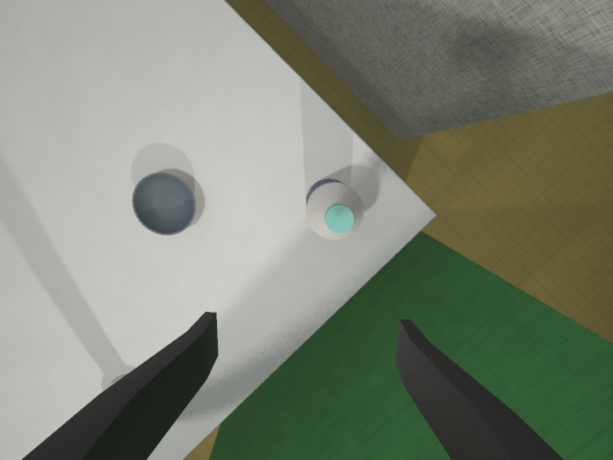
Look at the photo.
Operator: From this vantage point, how far off is the bottle at x=335, y=213, in centimeters? Number only.
Robot: 31.7
Operator: From this vantage point, how far off is the bowl at x=163, y=204, in centimeters? Number only.
Robot: 47.0
Operator: From this vantage point, how far off is pixel x=414, y=441, in centimeters? Number only.
Robot: 45.4
